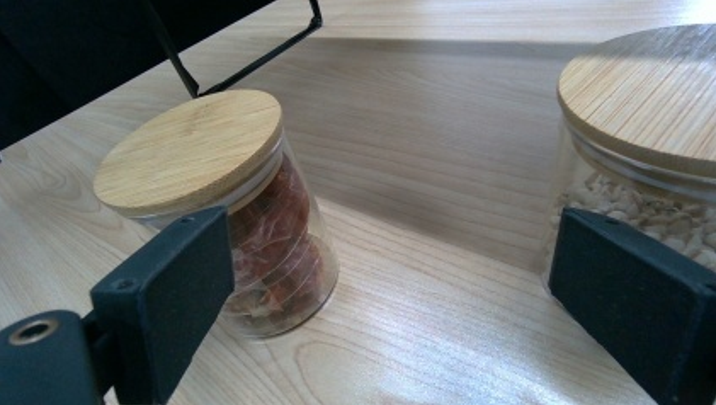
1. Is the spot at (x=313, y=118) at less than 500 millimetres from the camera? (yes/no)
yes
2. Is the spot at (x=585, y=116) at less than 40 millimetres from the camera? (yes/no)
no
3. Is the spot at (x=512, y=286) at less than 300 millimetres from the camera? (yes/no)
yes
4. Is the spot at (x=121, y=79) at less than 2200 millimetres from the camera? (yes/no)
yes
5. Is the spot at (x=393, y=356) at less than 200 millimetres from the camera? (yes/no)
yes
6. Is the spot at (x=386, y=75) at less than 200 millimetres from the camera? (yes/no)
no
